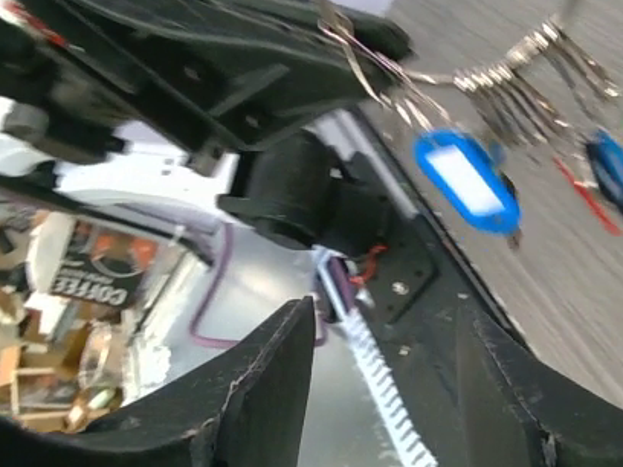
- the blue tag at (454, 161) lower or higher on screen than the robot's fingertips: higher
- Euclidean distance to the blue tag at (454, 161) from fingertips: 5 centimeters
